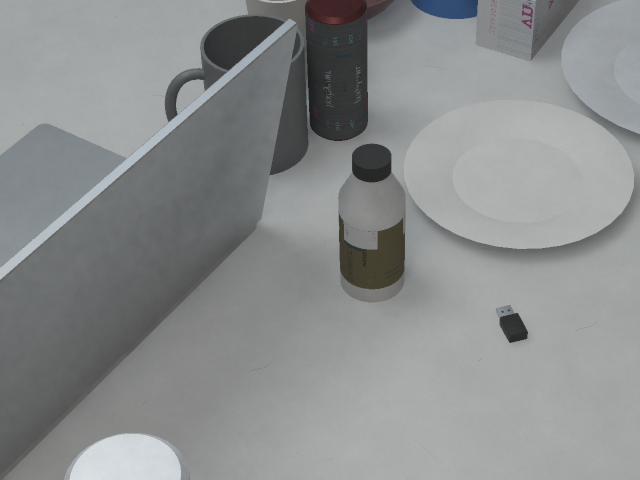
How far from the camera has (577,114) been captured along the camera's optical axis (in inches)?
51.80

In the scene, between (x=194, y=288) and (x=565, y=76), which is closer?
(x=194, y=288)

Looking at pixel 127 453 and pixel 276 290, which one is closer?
pixel 127 453

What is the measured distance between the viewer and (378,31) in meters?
1.44

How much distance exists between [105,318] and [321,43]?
0.33 m

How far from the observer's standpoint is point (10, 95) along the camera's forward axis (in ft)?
4.54

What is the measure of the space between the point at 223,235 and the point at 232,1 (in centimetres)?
39.3

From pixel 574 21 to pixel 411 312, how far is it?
43.3 cm

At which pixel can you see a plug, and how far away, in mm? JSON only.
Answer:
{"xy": [511, 324], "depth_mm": 1136}

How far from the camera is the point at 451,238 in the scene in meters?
1.22

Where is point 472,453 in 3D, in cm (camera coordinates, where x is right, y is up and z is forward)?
(11.0, -15.4, 105.7)

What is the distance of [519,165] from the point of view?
1.28 meters

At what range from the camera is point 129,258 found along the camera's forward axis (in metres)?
1.03

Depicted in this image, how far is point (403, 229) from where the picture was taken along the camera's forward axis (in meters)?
1.14

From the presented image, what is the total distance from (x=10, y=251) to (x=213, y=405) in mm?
238

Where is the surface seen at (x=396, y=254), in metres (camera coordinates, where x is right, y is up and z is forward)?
(0.060, -0.011, 1.145)

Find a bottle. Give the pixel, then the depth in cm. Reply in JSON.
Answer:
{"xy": [372, 227], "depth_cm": 111.5}

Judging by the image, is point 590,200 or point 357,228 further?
point 590,200

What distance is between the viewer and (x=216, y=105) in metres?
1.02
